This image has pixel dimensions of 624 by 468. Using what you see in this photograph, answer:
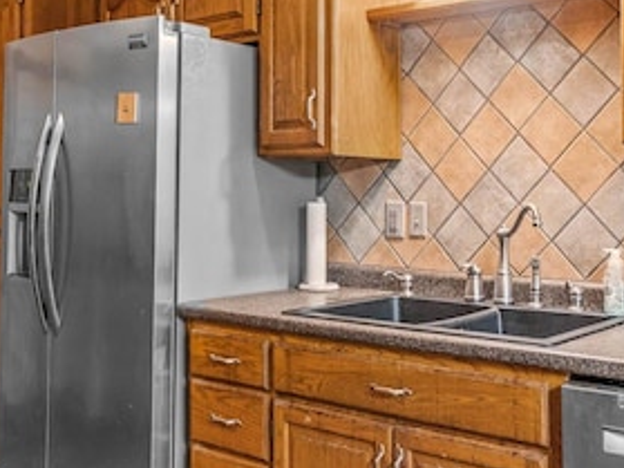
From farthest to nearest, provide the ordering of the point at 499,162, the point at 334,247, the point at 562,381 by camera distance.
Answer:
the point at 334,247 > the point at 499,162 > the point at 562,381

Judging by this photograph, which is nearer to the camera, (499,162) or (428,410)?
(428,410)

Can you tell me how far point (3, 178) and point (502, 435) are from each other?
2039 mm

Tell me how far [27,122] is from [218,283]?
89cm

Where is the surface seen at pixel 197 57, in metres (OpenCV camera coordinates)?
(-0.34, -0.53, 2.63)

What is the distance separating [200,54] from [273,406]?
106 cm

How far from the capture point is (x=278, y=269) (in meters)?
2.93

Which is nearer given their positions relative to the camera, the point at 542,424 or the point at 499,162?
the point at 542,424

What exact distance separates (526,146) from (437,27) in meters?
0.53

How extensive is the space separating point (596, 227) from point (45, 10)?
2.26 meters

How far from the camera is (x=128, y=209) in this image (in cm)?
260

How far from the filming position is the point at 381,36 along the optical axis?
2820mm

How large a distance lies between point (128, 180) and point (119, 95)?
258mm

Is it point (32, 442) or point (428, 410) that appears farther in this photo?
point (32, 442)

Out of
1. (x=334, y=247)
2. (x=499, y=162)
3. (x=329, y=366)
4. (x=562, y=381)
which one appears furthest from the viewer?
(x=334, y=247)

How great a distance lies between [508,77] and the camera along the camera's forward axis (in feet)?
8.43

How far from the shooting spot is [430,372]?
198 cm

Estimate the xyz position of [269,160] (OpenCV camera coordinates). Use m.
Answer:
(-0.13, -0.25, 2.90)

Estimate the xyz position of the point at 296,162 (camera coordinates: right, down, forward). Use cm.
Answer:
(-5, -25, 301)

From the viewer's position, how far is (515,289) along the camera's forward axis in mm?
2528

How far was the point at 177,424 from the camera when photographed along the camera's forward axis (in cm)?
262

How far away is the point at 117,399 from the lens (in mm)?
2668

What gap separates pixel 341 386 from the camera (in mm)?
2172
